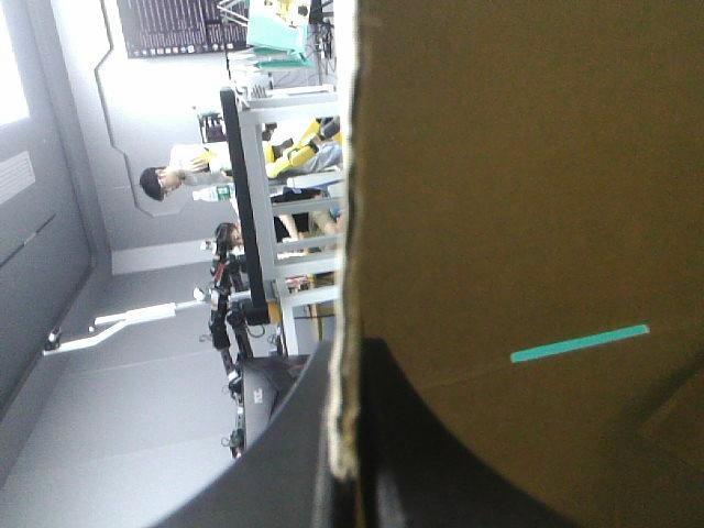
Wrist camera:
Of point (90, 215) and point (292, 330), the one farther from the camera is point (90, 215).
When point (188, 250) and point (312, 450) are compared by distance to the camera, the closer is point (312, 450).
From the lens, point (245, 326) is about 7.0 ft away.
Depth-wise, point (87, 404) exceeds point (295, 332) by 6.3 ft.
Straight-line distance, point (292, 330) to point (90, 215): 14.3 ft.
